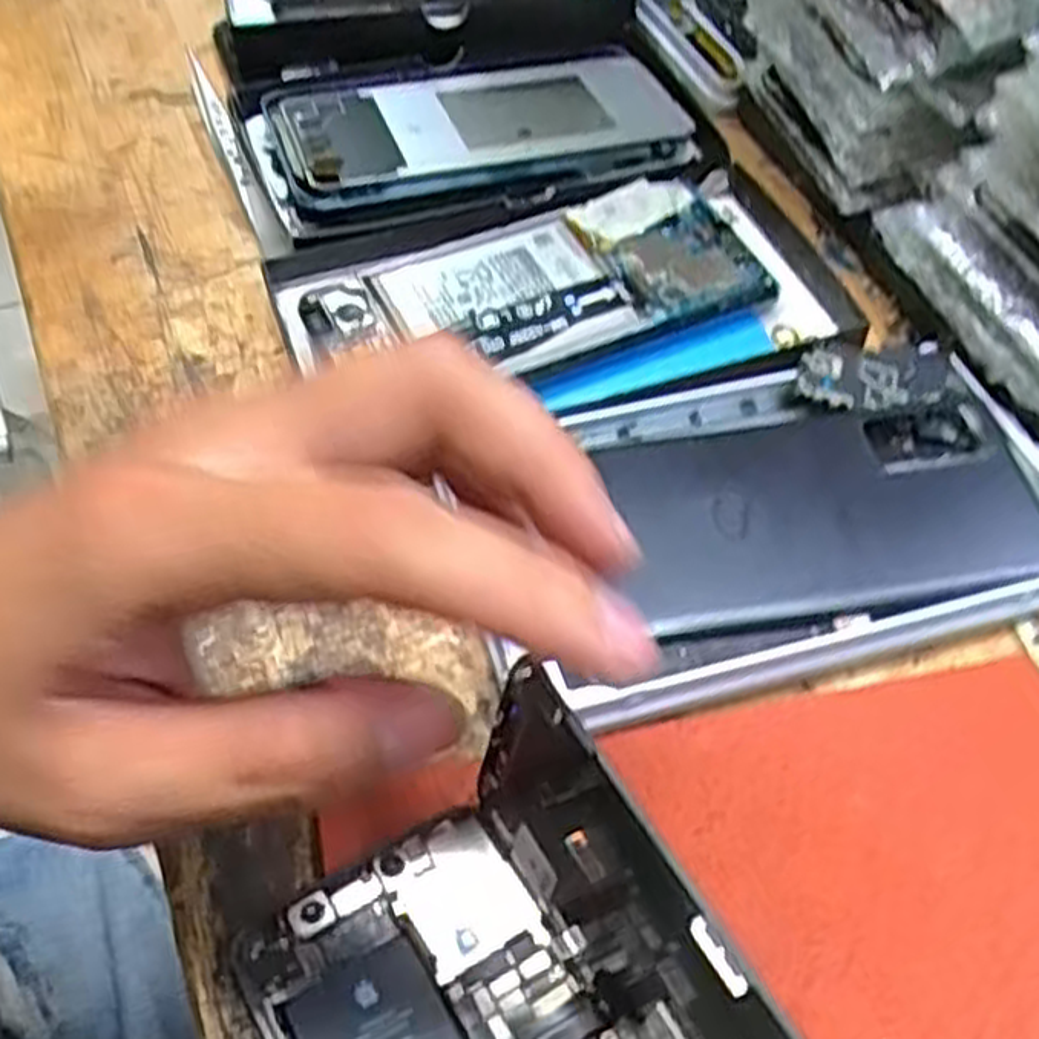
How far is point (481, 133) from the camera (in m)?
0.435
